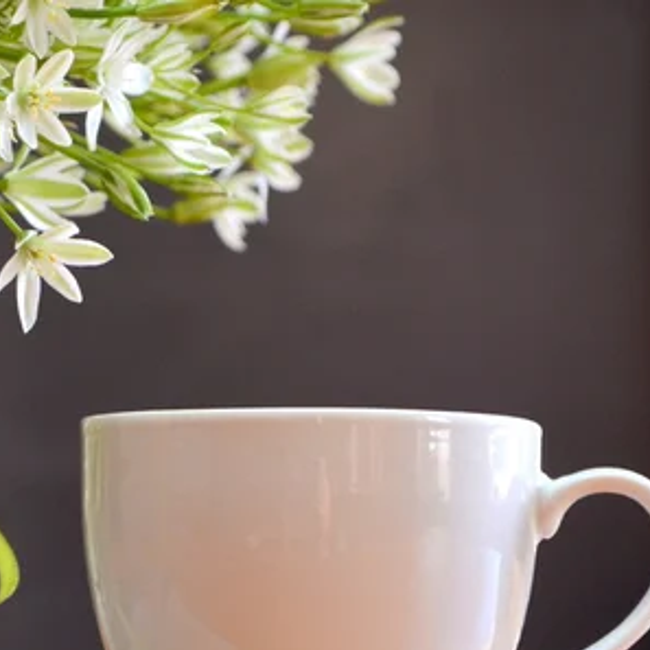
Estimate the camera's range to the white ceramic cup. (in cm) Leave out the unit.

52.7

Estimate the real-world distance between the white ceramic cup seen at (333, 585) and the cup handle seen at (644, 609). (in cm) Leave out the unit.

7.5

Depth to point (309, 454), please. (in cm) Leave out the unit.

52.6

